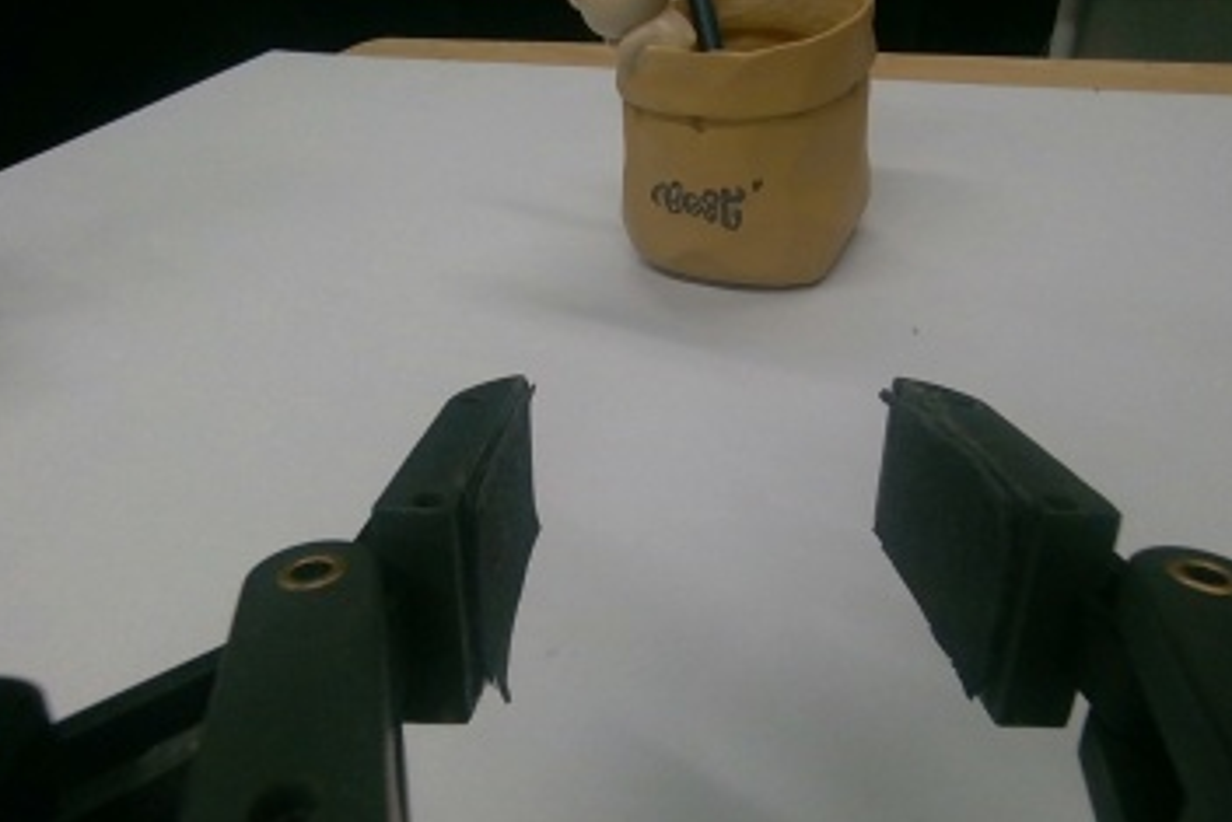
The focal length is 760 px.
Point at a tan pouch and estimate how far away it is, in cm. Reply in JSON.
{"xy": [743, 117], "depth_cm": 21.1}
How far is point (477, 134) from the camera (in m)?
0.41
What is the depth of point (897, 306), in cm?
23.5
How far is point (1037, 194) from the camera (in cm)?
27.1
